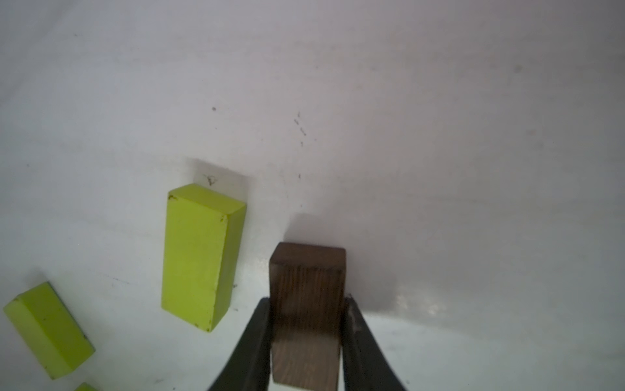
[request] When you look at this picture and think about how far things are from the camera, which would you say is nearer, the spot at (257, 350) or the spot at (463, 361)?
[reply] the spot at (257, 350)
[request] Find the distance between the spot at (179, 358) and the camera. I need it in centimetres. Roughly is fine.
[reply] 14 cm
[request] Not the pixel distance, the real one: how far is the spot at (179, 358) from the spot at (463, 361) (centimetres)? Roughly is fine.
[reply] 16 cm
[request] Tell me if the spot at (537, 198) is farther away than the spot at (106, 143).
[reply] no
